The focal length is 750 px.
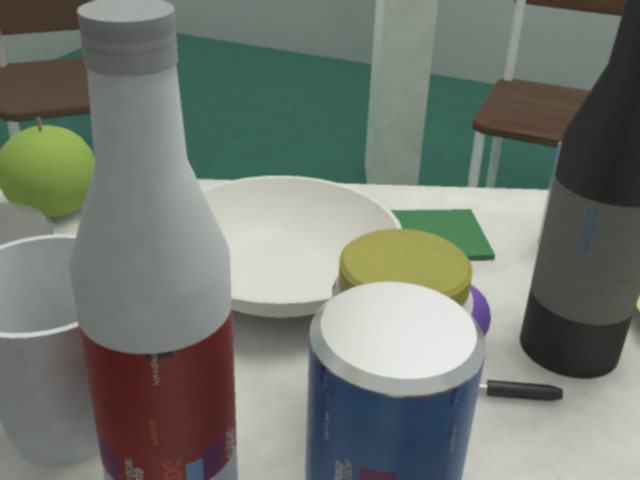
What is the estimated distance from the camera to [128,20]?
0.228 metres

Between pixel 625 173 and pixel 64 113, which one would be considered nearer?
pixel 625 173

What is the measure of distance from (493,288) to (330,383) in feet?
0.912

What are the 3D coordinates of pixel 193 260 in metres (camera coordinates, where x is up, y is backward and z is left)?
(-0.007, -0.267, 0.045)

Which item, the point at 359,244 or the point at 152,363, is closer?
the point at 152,363

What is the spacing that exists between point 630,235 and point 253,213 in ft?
0.890

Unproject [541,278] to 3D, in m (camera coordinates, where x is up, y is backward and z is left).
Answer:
(-0.022, -0.433, -0.127)

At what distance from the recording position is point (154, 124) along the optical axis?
9.70 inches

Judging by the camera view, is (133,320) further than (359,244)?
No

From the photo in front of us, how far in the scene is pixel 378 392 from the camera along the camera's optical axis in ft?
0.841

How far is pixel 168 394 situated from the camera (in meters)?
0.286

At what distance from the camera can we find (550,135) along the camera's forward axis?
1963 millimetres

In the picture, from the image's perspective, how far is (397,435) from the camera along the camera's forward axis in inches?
10.43

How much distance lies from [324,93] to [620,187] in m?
3.166

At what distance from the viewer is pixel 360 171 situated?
2.790 m

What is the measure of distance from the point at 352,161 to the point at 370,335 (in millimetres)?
2608

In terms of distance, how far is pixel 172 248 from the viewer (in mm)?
262
